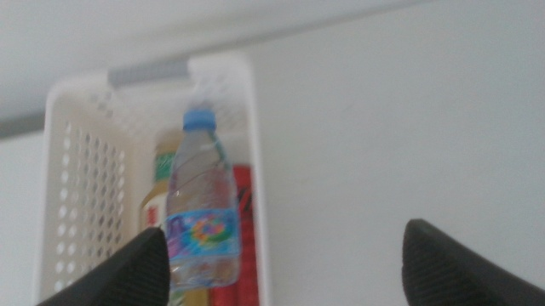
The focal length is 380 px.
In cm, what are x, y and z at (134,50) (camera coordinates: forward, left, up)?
(48.1, 17.6, 13.1)

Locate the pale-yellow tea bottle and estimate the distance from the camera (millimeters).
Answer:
[160, 173], 418 millimeters

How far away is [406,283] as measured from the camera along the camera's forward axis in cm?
11.5

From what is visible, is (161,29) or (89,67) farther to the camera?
(89,67)

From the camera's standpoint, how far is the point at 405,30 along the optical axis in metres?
0.488

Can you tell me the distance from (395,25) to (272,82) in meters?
0.172

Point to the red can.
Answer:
[243,191]

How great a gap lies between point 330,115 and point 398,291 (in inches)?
8.29

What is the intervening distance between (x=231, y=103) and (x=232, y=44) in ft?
0.489

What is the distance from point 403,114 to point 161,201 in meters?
0.292

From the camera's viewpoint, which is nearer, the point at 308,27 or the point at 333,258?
the point at 333,258

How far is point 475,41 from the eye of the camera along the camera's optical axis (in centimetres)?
47.4

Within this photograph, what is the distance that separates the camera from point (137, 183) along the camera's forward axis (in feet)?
1.492

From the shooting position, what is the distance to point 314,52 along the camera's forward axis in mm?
493

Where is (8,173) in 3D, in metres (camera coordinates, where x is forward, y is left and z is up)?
(0.478, 0.332, -0.023)

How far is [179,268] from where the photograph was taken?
1.060 ft

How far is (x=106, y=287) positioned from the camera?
0.266ft

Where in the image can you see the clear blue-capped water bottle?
(202, 212)

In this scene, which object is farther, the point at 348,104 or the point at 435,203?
the point at 348,104

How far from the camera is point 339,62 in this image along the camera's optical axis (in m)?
0.486
